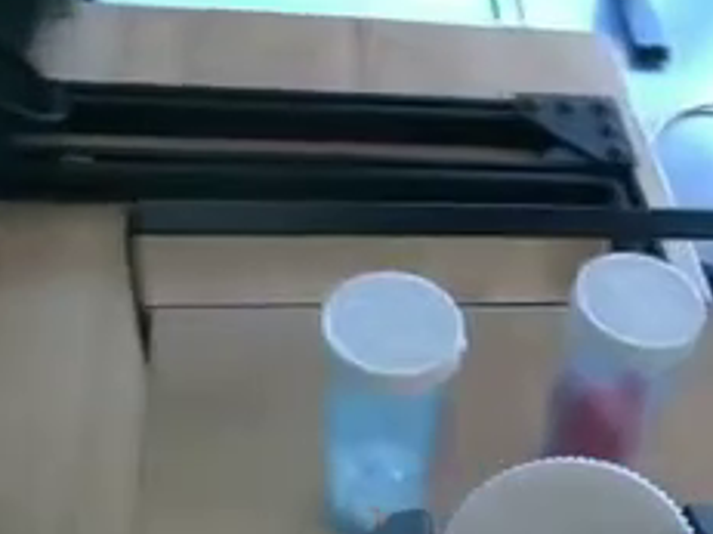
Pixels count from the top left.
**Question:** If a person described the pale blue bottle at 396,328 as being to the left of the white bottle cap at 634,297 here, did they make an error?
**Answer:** no

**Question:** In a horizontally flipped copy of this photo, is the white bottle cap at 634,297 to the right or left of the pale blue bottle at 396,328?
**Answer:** left

